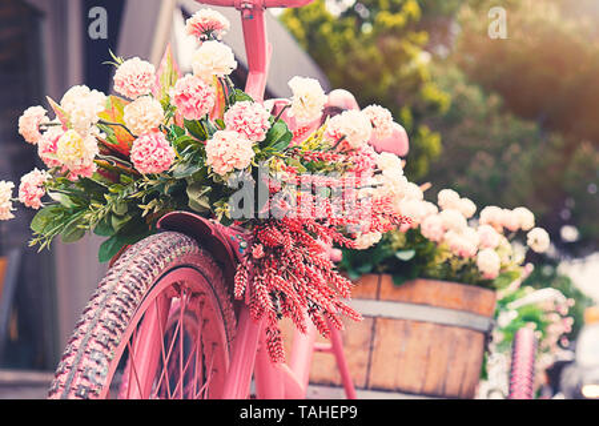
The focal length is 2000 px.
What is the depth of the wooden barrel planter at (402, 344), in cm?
298.1
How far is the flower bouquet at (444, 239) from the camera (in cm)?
299.4
